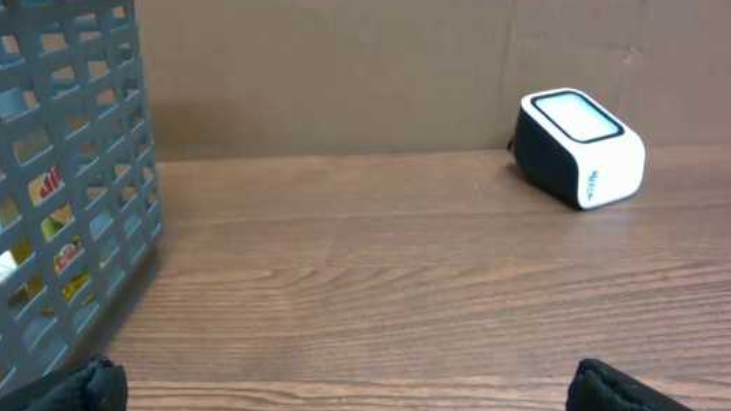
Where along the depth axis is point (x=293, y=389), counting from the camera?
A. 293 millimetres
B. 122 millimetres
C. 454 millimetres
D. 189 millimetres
A
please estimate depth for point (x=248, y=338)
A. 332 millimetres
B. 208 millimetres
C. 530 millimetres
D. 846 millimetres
A
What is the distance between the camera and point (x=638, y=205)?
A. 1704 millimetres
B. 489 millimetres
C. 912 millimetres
B
